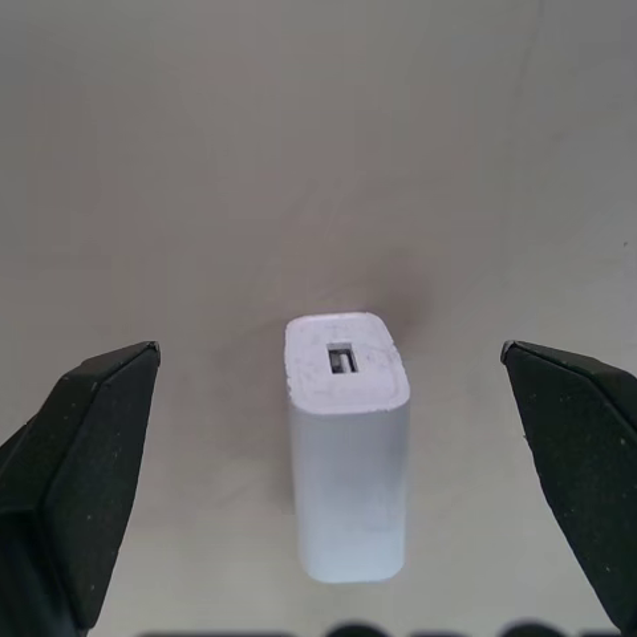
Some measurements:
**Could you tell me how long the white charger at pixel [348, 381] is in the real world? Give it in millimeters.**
56 mm or so.

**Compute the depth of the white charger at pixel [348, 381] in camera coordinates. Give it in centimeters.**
I'd estimate 9.8 cm.

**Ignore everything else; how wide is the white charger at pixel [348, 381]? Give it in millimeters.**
21 mm or so.

